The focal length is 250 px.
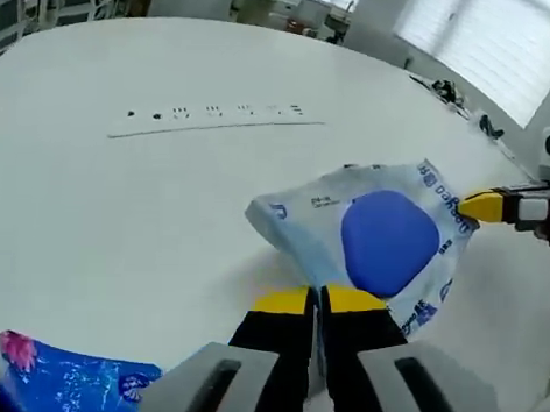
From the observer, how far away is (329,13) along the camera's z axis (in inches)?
81.50

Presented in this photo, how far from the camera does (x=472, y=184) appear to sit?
0.389 meters

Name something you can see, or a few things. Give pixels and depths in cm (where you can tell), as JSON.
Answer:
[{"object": "white table", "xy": [114, 192], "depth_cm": 17.2}, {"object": "pink flower", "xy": [19, 349]}]

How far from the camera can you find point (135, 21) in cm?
46.3

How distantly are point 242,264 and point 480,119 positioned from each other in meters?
1.497

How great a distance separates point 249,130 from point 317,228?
17.7 cm

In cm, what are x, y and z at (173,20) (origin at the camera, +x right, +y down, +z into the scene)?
(-33.1, -51.7, 52.2)

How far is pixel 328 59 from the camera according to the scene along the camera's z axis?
62.1 cm

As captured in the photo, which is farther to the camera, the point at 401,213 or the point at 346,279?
the point at 401,213

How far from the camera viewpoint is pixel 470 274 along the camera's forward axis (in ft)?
0.721

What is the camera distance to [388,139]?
0.375 meters

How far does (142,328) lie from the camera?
0.398 feet

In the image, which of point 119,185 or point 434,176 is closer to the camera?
point 119,185

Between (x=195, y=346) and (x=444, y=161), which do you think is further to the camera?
(x=444, y=161)

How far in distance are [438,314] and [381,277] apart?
0.112 metres

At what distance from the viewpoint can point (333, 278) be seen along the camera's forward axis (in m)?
0.125

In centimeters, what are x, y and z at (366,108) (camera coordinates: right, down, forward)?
(17.9, -19.3, 43.7)

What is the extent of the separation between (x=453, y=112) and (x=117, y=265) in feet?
4.166
